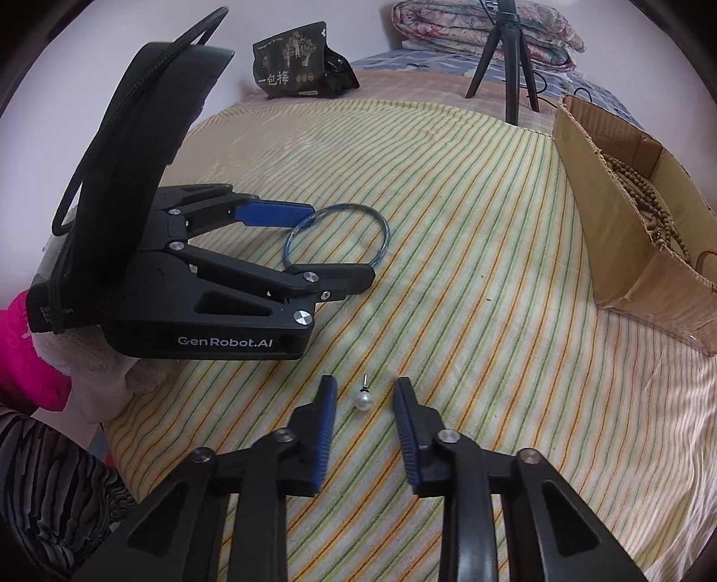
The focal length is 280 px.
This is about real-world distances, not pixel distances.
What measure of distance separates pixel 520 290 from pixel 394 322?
0.075 meters

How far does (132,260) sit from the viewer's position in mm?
77

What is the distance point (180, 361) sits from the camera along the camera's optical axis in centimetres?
15.0

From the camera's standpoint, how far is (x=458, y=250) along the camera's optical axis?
15.7 cm

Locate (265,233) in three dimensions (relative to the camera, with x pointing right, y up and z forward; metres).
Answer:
(-0.072, 0.059, 0.193)

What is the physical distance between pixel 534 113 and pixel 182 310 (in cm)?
47.4

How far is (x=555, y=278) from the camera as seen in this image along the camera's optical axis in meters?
0.136

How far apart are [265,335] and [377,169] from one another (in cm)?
18.2

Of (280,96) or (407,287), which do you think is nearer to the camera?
(407,287)

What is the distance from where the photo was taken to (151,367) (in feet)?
0.390

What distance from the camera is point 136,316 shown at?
0.212ft

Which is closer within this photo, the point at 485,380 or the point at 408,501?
the point at 408,501

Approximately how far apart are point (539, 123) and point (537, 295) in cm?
30.6

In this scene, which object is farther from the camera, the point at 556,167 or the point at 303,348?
the point at 556,167

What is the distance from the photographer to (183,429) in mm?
128

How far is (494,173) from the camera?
188mm

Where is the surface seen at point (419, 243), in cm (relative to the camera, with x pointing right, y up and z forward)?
(3.7, 4.2, 16.4)
